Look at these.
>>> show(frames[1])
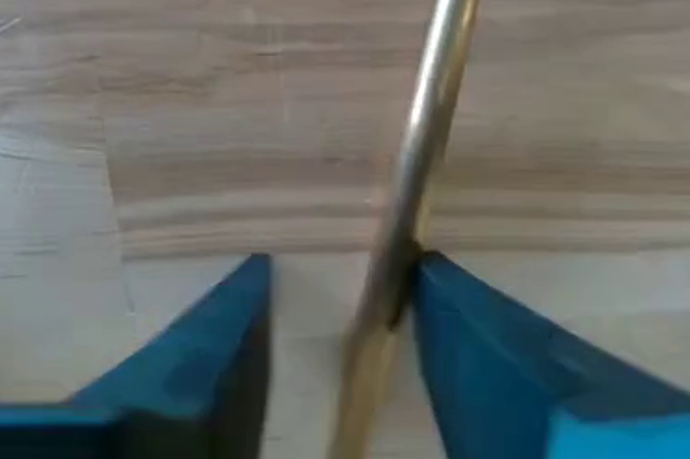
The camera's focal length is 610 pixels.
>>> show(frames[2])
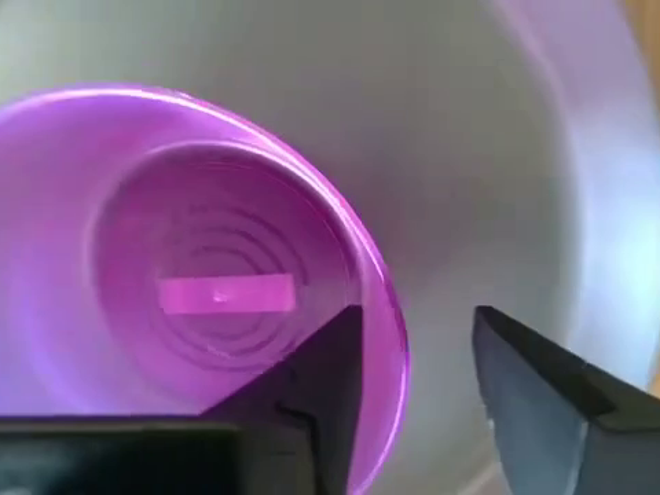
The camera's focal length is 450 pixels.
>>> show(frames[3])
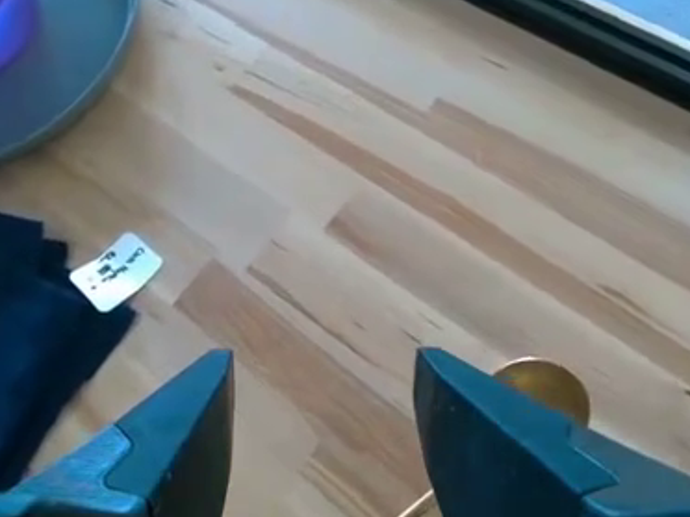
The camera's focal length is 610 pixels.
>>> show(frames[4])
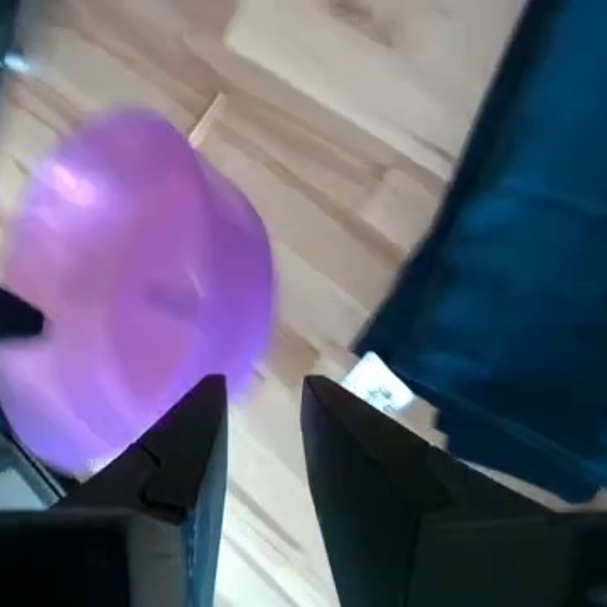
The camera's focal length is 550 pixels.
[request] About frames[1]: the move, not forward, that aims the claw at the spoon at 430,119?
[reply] Move the gripper 0.5 in to the right and 1.2 in up.
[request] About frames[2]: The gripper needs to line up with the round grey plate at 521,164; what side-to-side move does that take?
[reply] Looks like 1.2 in to the right.
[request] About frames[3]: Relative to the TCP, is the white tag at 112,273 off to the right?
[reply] No
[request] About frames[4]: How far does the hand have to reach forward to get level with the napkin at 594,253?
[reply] Approximately 6.3 in.
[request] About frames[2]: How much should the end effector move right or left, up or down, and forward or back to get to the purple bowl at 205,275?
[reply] Move the gripper 2.6 in to the left, 0.0 in up and 1.2 in forward.
